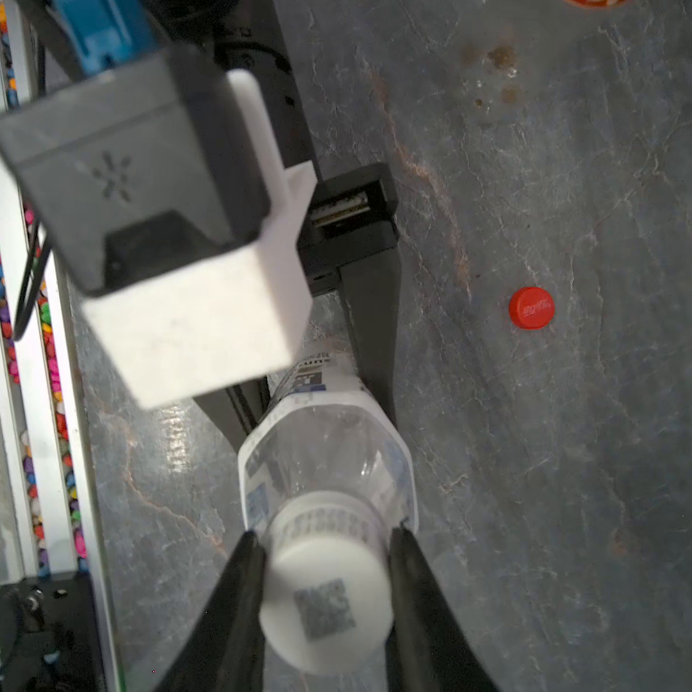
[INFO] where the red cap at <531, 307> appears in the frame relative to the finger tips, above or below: above
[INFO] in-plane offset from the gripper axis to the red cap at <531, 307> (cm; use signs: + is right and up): (15.1, -2.1)
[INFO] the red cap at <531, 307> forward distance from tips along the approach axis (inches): 7.9
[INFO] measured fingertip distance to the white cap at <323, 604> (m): 0.013
